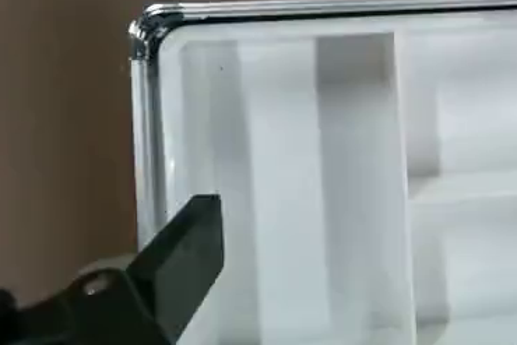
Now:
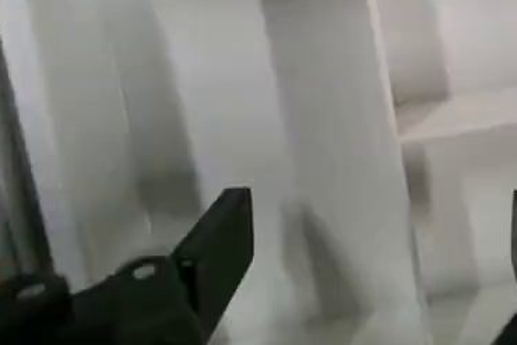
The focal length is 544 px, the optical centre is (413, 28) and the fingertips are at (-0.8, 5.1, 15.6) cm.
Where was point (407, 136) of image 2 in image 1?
[414, 200]
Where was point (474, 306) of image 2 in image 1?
[443, 335]
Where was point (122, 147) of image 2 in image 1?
[210, 181]
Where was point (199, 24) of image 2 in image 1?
[273, 108]
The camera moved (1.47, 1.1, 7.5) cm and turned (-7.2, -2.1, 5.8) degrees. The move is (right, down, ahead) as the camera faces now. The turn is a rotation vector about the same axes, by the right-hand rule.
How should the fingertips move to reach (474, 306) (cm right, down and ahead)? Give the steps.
Same point in image 1: (443, 335)
Lens distortion: small
Without the rotation = (443, 335) rotated by (7.2, 2.1, -5.8) degrees = (487, 246)
Disparity in y = 246 - 306 = -60 px
Pixels from centre = 246 - 28 = 218 px
Depth = (focal length * move down - pixels from centre * move ahead) / disparity = (544 * 1.1 - 218 * 7.5) / (-60) = (598.4 - 1635) / (-60) = -1036.6 / (-60) = 17.3 cm
Right of the camera = (x - centre x) * depth / focal length = (474 - 413) * 17.3 / 544 = 1.9 cm
Down from the camera = (y - centre y) * depth / focal length = (306 - 28) * 17.3 / 544 = 8.8 cm
Offset = (right, down, depth) - fingertips = (1.9, 8.8, 17.3) - (-0.8, 5.1, 15.6) = (2.7, 3.7, 1.7) cm
Between the fingers? no
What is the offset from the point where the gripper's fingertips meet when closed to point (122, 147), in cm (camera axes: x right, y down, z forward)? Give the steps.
Same point in image 1: (210, 181)
Lens distortion: small
Without the rotation = (210, 181) rotated by (7.2, 2.1, -5.8) degrees = (250, 126)
Disparity in x = 250 - 122 = 128 px
Pixels from centre = 250 - 413 = -163 px
Depth = (focal length * move right - pixels from centre * move ahead) / disparity = (544 * 1.47 - (-163) * 7.5) / 128 = (799.68 - (-1222.5)) / 128 = 2022.18 / 128 = 15.8 cm
Right of the camera = (x - centre x) * depth / focal length = (122 - 413) * 15.8 / 544 = -8.5 cm
Down from the camera = (y - centre y) * depth / focal length = (147 - 28) * 15.8 / 544 = 3.5 cm
Offset = (right, down, depth) - fingertips = (-8.5, 3.5, 15.8) - (-0.8, 5.1, 15.6) = (-7.7, -1.6, 0.2) cm
Between the fingers? no
